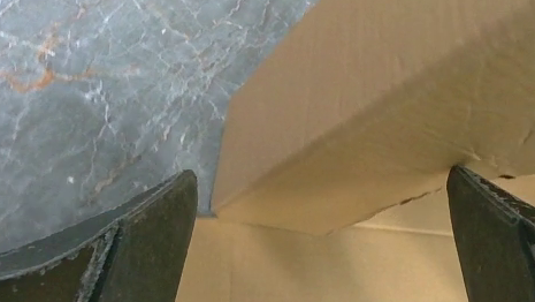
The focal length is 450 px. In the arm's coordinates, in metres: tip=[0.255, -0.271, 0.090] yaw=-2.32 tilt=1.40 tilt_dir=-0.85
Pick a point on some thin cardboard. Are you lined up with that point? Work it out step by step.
Thin cardboard: pixel (498, 39)
Spot straight below the gripper: (322, 181)
Gap right in the picture ≈ -0.006 m, after correcting for the viewing angle (in raw pixels, the point is right of the landing spot)
Gap up in the picture ≈ 0.002 m
Picture right, in the arm's axes = (cos(yaw), sin(yaw)) = (cos(-2.32), sin(-2.32)) = (-0.681, -0.732)
Picture up, in the arm's axes = (-sin(yaw), cos(yaw)) = (0.732, -0.681)
Move = gap right · picture right + gap up · picture up = -0.006 · (-0.681, -0.732) + 0.002 · (0.732, -0.681) = (0.006, 0.003) m
Goal = tip + move = (0.255, -0.271) + (0.006, 0.003) = (0.261, -0.268) m
Distance to move = √(0.006² + 0.003²) = 0.007 m
Lined up (within 0.02 m)? 0.007 < 0.02, so yes
